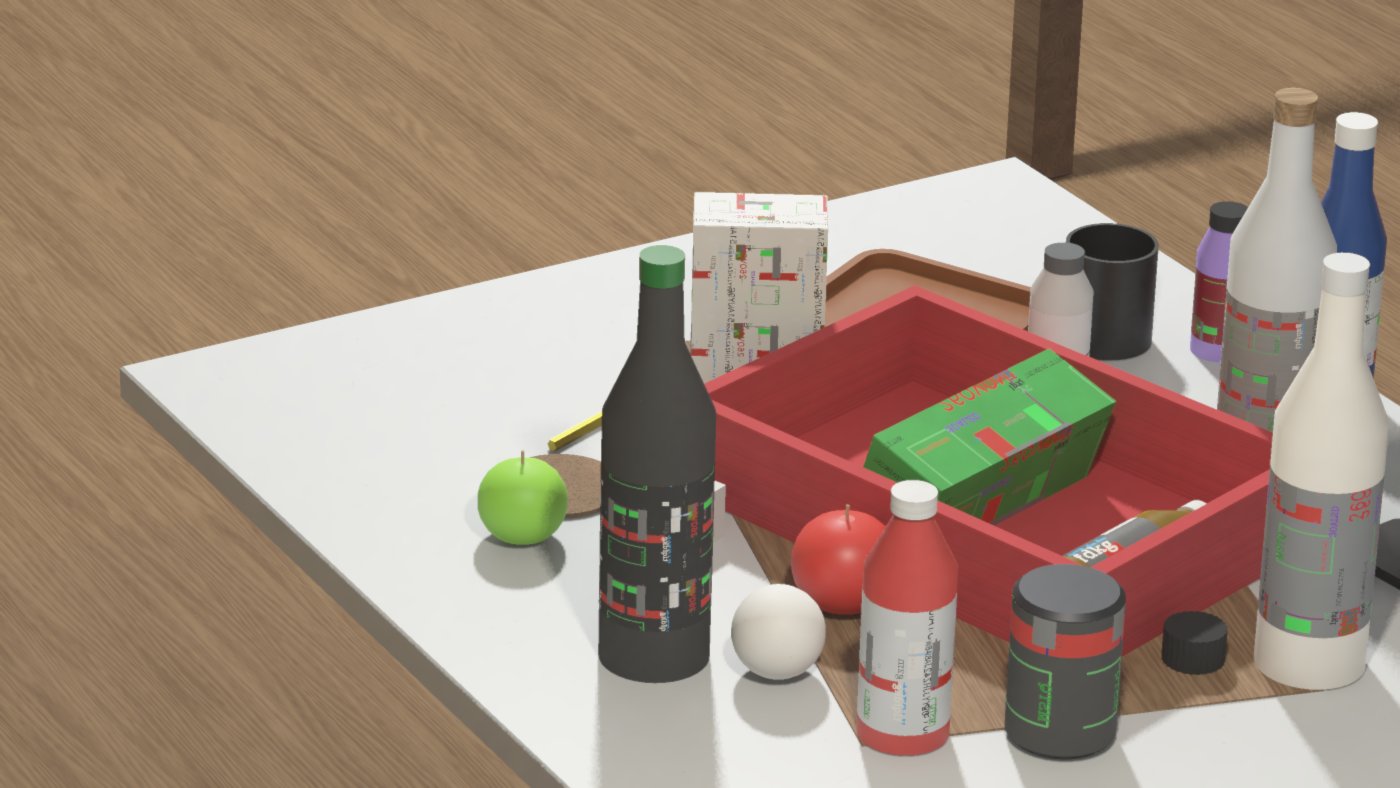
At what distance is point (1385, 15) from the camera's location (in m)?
5.929

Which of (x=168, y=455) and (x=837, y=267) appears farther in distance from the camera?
(x=168, y=455)

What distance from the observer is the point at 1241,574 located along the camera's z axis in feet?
11.046

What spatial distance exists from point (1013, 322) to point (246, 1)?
233.5 centimetres

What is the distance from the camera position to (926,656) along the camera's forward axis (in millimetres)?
3132

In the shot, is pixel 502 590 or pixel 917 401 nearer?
pixel 502 590

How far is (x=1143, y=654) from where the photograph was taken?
328.9 centimetres

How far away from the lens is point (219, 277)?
520.0 centimetres

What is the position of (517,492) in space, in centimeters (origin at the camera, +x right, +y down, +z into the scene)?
(-12.8, 6.9, 337.5)

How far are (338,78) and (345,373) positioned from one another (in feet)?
6.825

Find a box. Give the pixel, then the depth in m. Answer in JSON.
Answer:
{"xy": [755, 276], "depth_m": 3.544}

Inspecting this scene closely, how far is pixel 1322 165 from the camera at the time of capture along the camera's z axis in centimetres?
552.6

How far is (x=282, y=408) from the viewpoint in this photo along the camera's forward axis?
11.771 ft

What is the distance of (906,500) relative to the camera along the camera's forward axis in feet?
10.164

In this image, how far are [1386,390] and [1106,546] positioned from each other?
1.764 m

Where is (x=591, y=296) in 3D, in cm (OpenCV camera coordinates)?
(-8.5, -7.6, 376.9)

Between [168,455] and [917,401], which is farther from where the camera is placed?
[168,455]

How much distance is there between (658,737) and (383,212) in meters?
2.241
